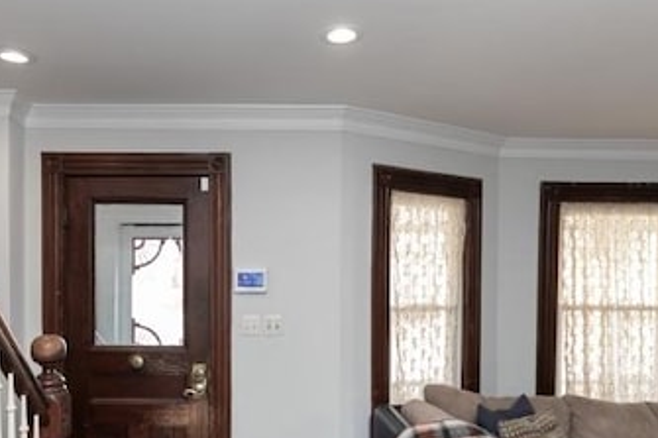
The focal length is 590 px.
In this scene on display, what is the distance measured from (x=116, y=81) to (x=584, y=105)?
2.49m

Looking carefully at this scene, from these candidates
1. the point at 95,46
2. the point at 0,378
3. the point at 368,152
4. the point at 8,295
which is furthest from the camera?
the point at 368,152

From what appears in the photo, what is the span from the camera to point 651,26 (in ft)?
8.01

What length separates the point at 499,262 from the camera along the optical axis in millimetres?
4172

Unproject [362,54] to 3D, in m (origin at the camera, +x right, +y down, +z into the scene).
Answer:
(0.13, -0.70, 2.66)

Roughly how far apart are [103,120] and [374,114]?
155 cm

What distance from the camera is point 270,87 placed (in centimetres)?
306

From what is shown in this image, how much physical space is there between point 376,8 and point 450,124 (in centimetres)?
173

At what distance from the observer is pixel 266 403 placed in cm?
325

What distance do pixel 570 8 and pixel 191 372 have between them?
8.12ft

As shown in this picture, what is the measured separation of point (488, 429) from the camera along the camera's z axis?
305 centimetres

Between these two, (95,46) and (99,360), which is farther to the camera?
(99,360)

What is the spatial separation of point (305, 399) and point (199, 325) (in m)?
0.74

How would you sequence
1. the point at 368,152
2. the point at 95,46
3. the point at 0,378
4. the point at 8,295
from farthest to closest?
the point at 368,152 > the point at 8,295 > the point at 95,46 > the point at 0,378

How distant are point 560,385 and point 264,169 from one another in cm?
258

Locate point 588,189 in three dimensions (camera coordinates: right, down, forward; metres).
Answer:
(1.75, -0.18, 4.29)

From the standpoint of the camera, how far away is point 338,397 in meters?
3.32

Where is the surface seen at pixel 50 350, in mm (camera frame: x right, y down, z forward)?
(-990, 465, 1962)

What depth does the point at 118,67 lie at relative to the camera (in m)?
2.70

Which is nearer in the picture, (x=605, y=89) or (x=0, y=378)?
(x=0, y=378)

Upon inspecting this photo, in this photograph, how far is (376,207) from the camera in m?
3.55

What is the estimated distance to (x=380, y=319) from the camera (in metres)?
3.52

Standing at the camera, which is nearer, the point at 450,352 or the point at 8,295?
the point at 8,295
